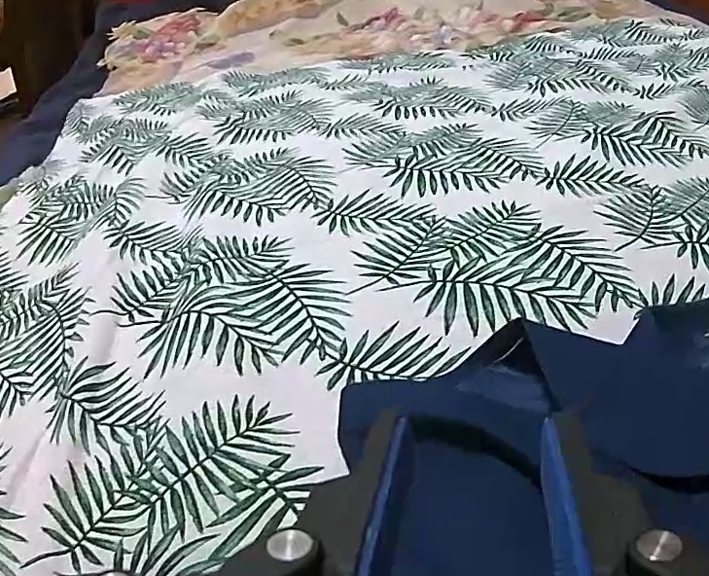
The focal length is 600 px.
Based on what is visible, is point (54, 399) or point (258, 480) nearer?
point (258, 480)

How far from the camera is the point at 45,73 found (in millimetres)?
1119

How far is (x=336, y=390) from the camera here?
0.347m

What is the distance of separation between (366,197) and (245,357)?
0.756 ft

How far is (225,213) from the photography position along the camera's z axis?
1.780 feet

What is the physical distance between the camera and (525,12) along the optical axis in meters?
1.242

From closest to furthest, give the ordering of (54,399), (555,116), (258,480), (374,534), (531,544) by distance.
(374,534) → (531,544) → (258,480) → (54,399) → (555,116)

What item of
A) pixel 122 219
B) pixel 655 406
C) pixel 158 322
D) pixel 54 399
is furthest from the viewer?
pixel 122 219

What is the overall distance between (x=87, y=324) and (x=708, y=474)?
41.4cm

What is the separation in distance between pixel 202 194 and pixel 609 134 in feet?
1.407

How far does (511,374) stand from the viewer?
1.016 feet

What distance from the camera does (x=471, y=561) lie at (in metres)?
0.221

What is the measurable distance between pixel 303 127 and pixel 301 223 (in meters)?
0.248

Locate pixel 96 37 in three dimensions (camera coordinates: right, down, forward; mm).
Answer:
(-684, -615, 1332)

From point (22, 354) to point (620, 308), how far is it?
17.43 inches

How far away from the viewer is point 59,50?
3.949 ft

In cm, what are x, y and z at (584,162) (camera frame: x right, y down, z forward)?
(22.1, -12.3, 54.5)

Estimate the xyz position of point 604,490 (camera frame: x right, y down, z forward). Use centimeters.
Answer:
(3.9, 3.3, 8.5)

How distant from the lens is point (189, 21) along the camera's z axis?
136.4cm

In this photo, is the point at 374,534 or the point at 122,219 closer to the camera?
the point at 374,534

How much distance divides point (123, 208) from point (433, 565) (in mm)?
469

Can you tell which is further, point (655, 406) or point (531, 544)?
point (655, 406)

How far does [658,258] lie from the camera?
0.417 meters
